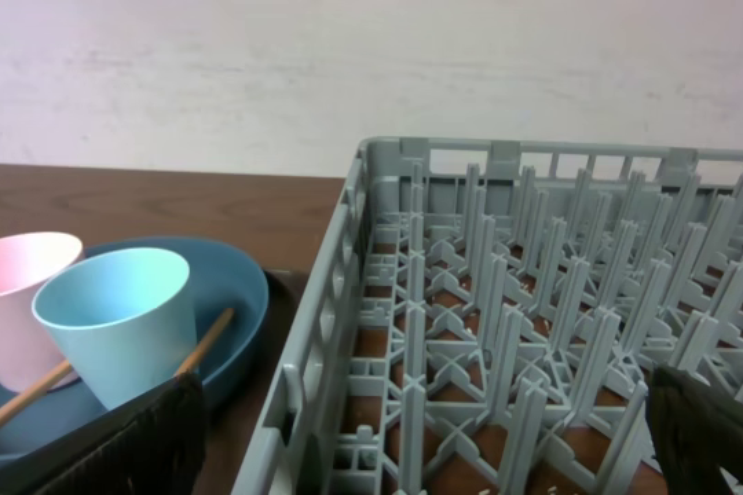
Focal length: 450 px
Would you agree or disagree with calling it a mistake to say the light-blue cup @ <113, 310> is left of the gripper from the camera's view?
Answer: disagree
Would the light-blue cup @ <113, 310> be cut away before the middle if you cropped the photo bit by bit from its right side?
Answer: no
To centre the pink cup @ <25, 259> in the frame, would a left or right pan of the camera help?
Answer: left
